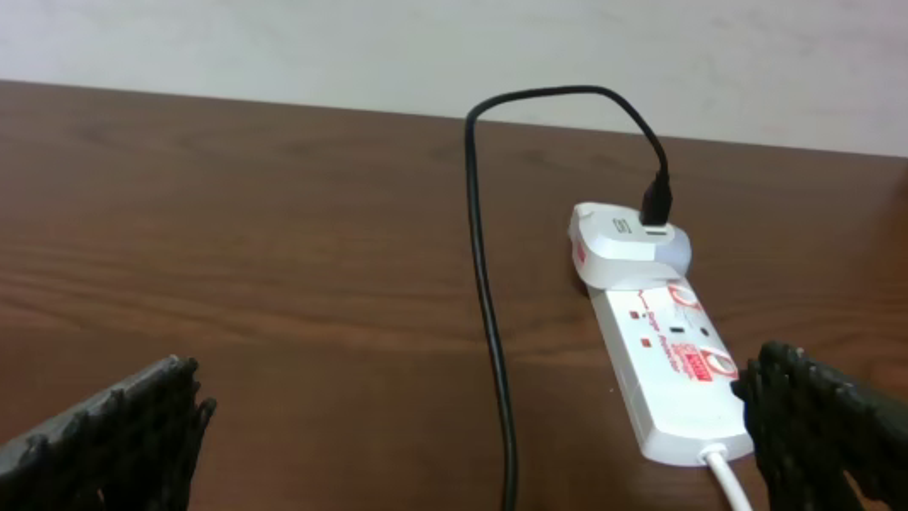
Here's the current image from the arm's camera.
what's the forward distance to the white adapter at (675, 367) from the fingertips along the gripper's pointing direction Roughly 0.163 metres.
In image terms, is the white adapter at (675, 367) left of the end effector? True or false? False.
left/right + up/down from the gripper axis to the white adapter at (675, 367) 0.117 metres to the right / 0.134 metres down.
